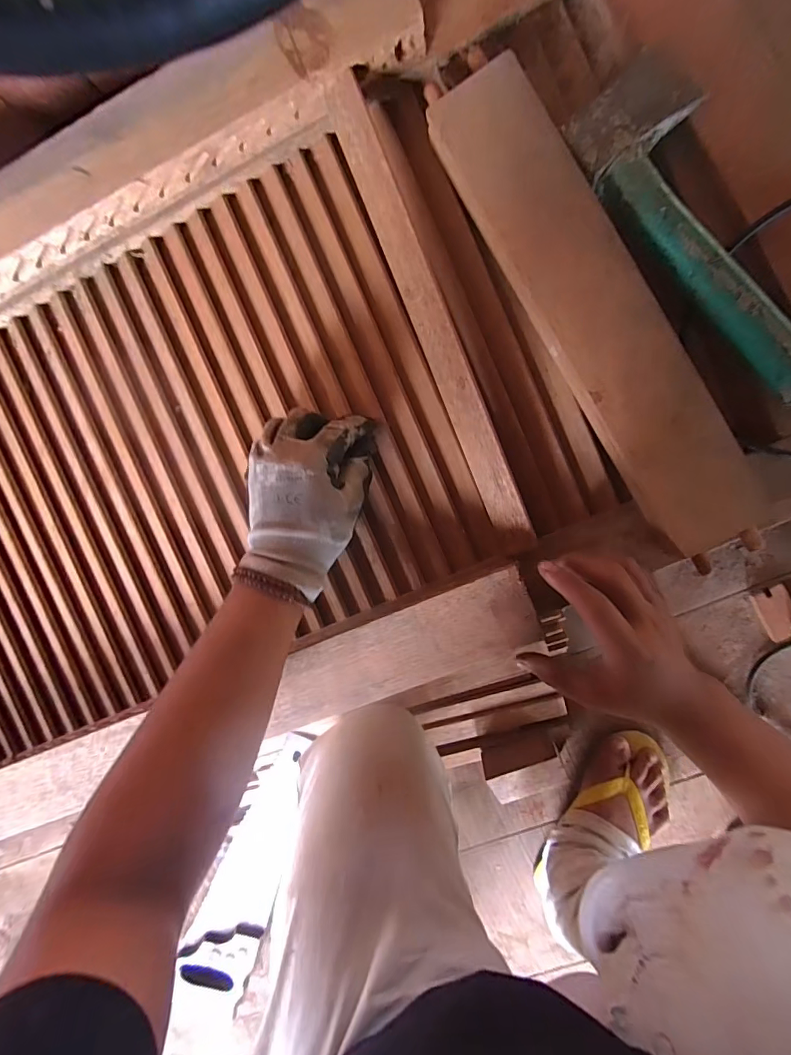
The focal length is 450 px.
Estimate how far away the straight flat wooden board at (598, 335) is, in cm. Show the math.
Edge pixels: (460, 81), (726, 542)
Physical size ≈ 38.6 cm
Size in pixels = √((726 − 460)² + (542 − 81)²) = 532 px
Distance = focal length × physical size / size in pixels = 450 × 38.6 / 532 = 32.7 cm
